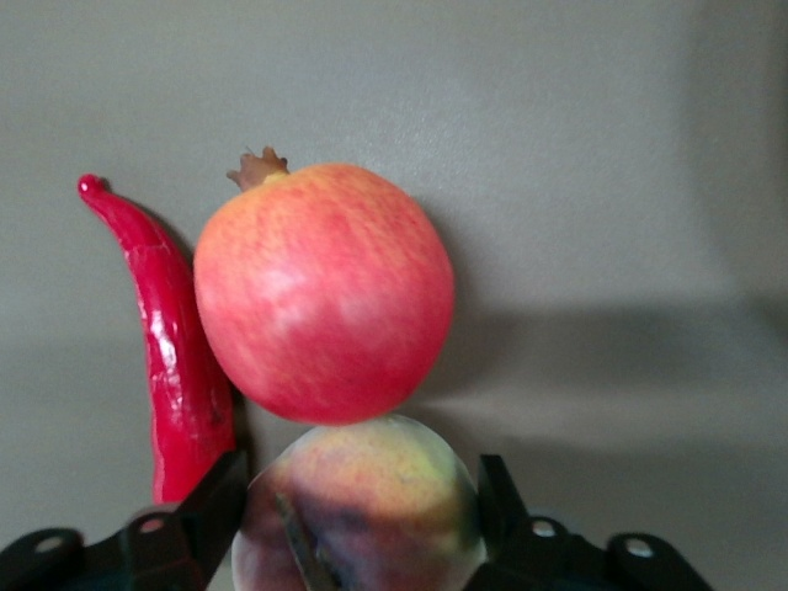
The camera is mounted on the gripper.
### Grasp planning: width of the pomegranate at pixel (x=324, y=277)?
About 74 mm

